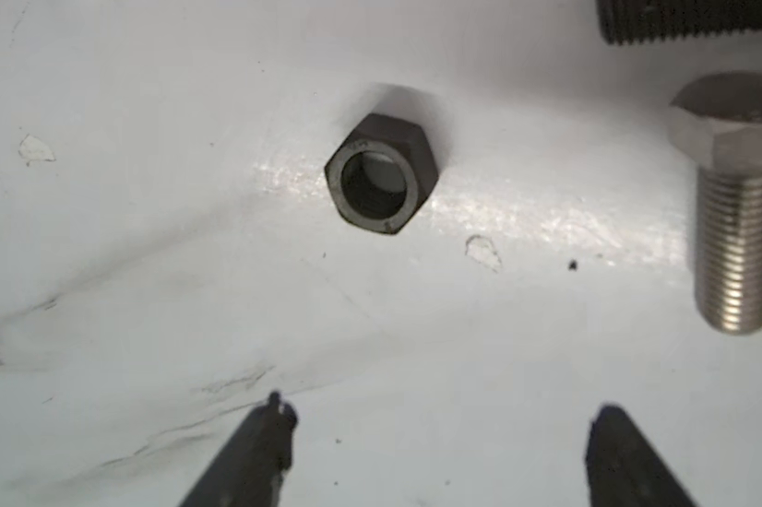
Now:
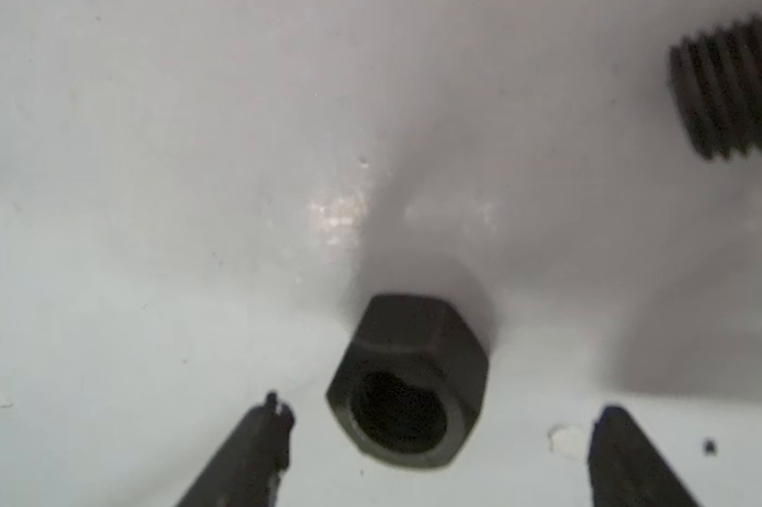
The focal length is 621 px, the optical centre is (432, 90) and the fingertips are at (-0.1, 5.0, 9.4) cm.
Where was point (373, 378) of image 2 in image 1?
[360, 157]
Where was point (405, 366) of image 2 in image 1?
[385, 151]
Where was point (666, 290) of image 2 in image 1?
[566, 144]
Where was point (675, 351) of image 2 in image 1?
[563, 187]
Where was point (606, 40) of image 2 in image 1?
out of view
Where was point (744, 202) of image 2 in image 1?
[625, 91]
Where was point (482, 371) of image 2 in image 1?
[434, 181]
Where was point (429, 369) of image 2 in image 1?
[403, 157]
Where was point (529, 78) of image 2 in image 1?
out of view
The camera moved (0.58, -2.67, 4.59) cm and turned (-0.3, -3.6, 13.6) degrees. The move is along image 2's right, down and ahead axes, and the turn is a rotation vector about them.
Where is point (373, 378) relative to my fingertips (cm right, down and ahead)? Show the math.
Same point in image 1: (360, 157)
Lens distortion: small
Corrected for the turn = (360, 157) rotated by (0.3, 3.6, -13.6) degrees = (416, 164)
Disparity in y = 164 - 378 = -214 px
Pixels from centre = 164 - 90 = 74 px
Depth = (focal length × move down - pixels from centre × move ahead) / disparity = (621 × (-2.67) - 74 × 4.59) / (-214) = (-1658.07 - 339.66) / (-214) = -1997.73 / (-214) = 9.3 cm
Right of the camera ≈ -0.9 cm
Down from the camera ≈ 4.1 cm
Offset = (right, down, depth) - fingertips = (-0.9, 4.1, 9.3) - (-0.1, 5.0, 9.4) = (-0.8, -0.9, -0.1) cm
Would closing now pinch that exact spot? yes
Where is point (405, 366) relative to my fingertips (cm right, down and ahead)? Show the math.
Same point in image 1: (385, 151)
Lens distortion: small
Corrected for the turn = (385, 151) rotated by (0.3, 3.6, -13.6) degrees = (439, 152)
Disparity in y = 152 - 366 = -214 px
Pixels from centre = 152 - 90 = 62 px
Depth = (focal length × move down - pixels from centre × move ahead) / disparity = (621 × (-2.67) - 62 × 4.59) / (-214) = (-1658.07 - 284.58) / (-214) = -1942.65 / (-214) = 9.1 cm
Right of the camera ≈ -0.4 cm
Down from the camera ≈ 3.8 cm
Offset = (right, down, depth) - fingertips = (-0.4, 3.8, 9.1) - (-0.1, 5.0, 9.4) = (-0.3, -1.2, -0.3) cm
Would closing now pinch that exact spot? maybe
